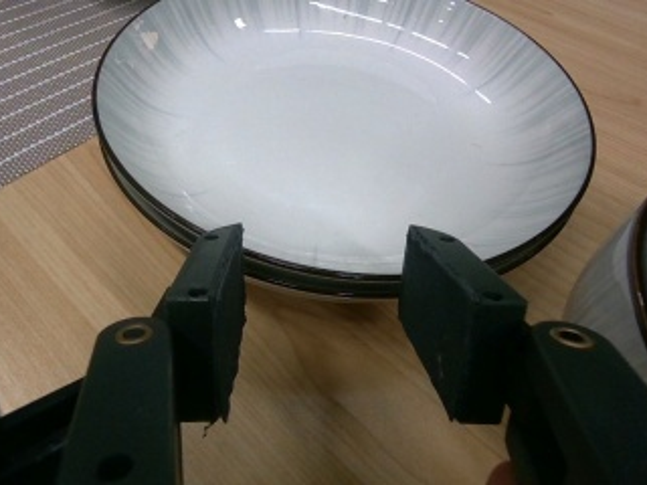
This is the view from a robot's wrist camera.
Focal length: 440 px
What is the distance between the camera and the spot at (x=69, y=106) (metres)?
0.193

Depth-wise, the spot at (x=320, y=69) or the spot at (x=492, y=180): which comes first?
spot at (x=492, y=180)

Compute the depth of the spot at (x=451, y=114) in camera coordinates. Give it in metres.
0.199

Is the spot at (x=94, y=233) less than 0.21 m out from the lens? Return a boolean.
true

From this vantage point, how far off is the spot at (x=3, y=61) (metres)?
0.206

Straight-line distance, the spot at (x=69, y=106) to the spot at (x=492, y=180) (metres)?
0.186

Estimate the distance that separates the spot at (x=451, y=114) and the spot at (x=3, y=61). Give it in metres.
0.221

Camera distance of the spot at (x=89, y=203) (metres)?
0.163

